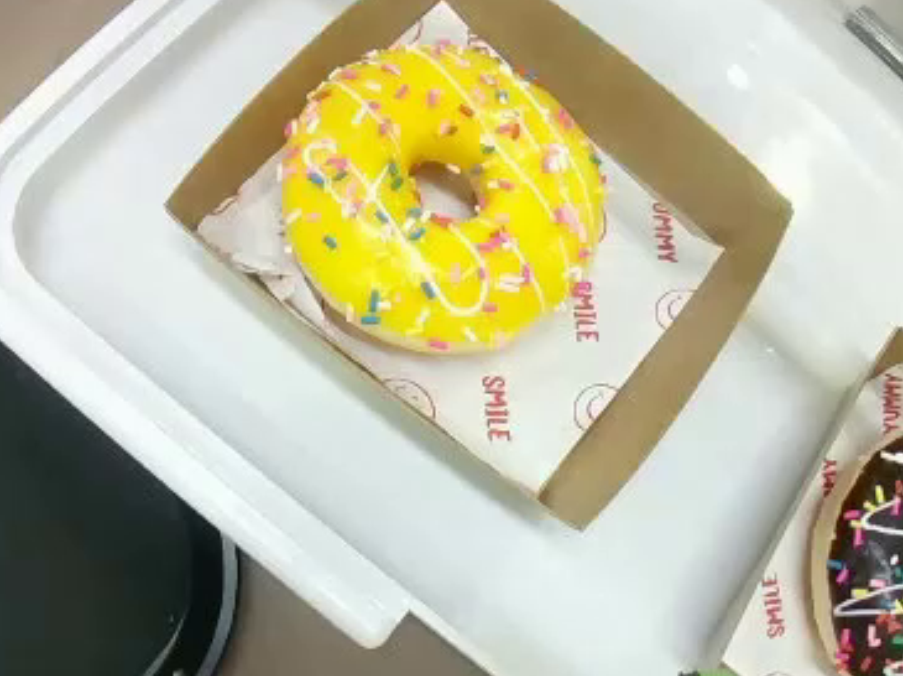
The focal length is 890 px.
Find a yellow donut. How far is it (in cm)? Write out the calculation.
Location: (431, 283)
Opposite edges: (346, 67), (531, 322)
Span in the image = √((531 − 346)² + (322 − 67)²) = 315 px
Actual span ≈ 8.8 cm
Depth = focal length × actual span ÷ span in the image = 890 × 8.8 ÷ 315 = 24.9 cm
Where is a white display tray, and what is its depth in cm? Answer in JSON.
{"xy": [238, 412], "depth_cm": 24.9}
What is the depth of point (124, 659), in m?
0.239
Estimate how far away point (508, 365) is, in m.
0.260
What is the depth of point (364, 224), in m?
0.229
